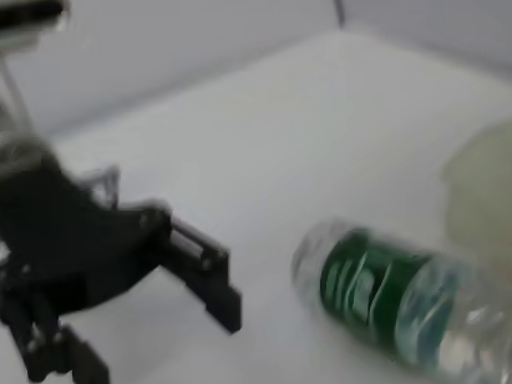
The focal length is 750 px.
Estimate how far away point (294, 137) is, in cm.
70.1
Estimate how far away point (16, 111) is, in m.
0.889
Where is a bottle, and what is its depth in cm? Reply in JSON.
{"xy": [431, 309], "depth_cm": 37.3}
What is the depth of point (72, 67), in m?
0.886
